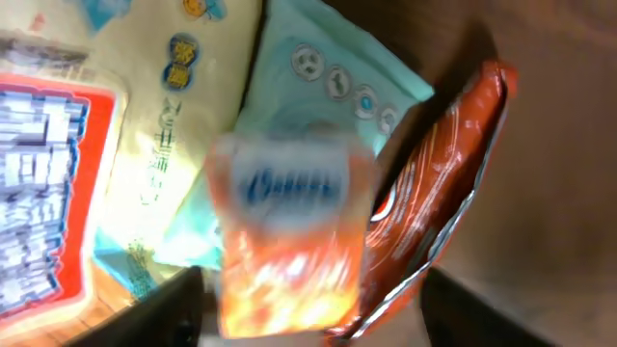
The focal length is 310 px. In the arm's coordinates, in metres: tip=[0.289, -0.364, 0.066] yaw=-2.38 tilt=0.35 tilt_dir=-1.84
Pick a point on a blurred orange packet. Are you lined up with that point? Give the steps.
Blurred orange packet: pixel (289, 241)
Spot straight below the gripper: (302, 273)
Offset right in the picture ≈ -0.003 m
Offset up in the picture ≈ 0.011 m
Picture right, in the arm's axes = (cos(yaw), sin(yaw)) = (cos(-2.38), sin(-2.38)) = (-0.724, -0.690)
Picture up, in the arm's axes = (-sin(yaw), cos(yaw)) = (0.690, -0.724)
Move = offset right * picture right + offset up * picture up = -0.003 * (-0.724, -0.690) + 0.011 * (0.690, -0.724) = (0.010, -0.006) m
New position = tip + move = (0.289, -0.364) + (0.010, -0.006) = (0.299, -0.370) m
Length of the move = sqrt(0.010^2 + (-0.006)^2) = 0.012 m
Lined up (within 0.02 m)? 0.012 < 0.02, so yes
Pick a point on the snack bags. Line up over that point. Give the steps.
Snack bags: pixel (154, 145)
Spot straight below the gripper: (302, 273)
Offset right in the picture ≈ -0.045 m
Offset up in the picture ≈ 0.037 m
Picture right, in the arm's axes = (cos(yaw), sin(yaw)) = (cos(-2.38), sin(-2.38)) = (-0.724, -0.690)
Picture up, in the arm's axes = (-sin(yaw), cos(yaw)) = (0.690, -0.724)
Move = offset right * picture right + offset up * picture up = -0.045 * (-0.724, -0.690) + 0.037 * (0.690, -0.724) = (0.058, 0.004) m
New position = tip + move = (0.289, -0.364) + (0.058, 0.004) = (0.347, -0.360) m
Length of the move = sqrt(0.058^2 + 0.004^2) = 0.058 m
Lined up before the move (within 0.02 m)? 0.058 >= 0.02, so no
